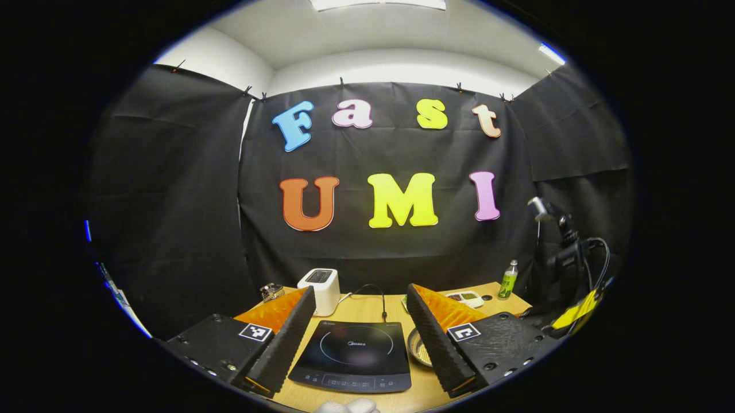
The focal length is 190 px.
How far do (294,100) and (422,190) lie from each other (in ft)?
3.179

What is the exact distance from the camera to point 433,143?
856mm

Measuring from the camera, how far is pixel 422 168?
2.820 feet

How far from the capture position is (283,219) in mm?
856

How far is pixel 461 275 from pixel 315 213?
2.774 ft

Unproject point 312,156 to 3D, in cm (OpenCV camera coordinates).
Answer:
(-27.6, -31.1, 87.2)

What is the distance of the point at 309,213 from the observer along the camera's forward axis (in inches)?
33.97

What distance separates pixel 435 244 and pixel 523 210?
2.047ft

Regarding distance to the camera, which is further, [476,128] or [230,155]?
[476,128]

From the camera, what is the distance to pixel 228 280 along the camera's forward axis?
655 mm

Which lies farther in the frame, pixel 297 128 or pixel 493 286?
pixel 297 128

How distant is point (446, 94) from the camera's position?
847 millimetres

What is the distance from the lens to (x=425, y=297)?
0.117m

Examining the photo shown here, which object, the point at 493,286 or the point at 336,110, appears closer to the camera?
the point at 493,286

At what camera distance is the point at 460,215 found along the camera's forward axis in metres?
0.836

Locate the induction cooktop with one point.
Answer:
[353,355]

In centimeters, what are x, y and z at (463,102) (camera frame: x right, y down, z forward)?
(60.4, -76.8, 84.3)

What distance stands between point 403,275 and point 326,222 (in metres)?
0.483
